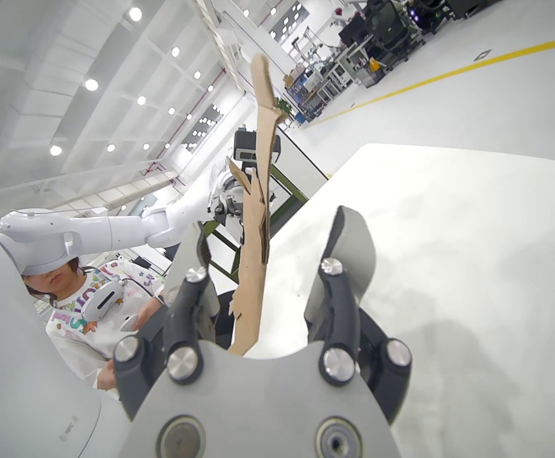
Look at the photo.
<question>The point at (272, 14) is how far from the camera, in feet? No need to be exact. Leave out the unit.</question>
<answer>15</answer>
<question>Which has the larger depth value, the point at (397, 14) or the point at (203, 128)?</question>
<answer>point at (203, 128)</answer>
<question>How far back from the lens is the point at (63, 112), in feet? No need to be exact. Leave out the unit.</question>
<answer>11</answer>
<question>How far away from the viewer does the point at (292, 25) sit, in feet? No need to be exact. Leave out the unit.</question>
<answer>15</answer>
<question>Which is farther from the spot the photo was taken from, the point at (477, 196) or the point at (373, 371)?</question>
<answer>point at (477, 196)</answer>
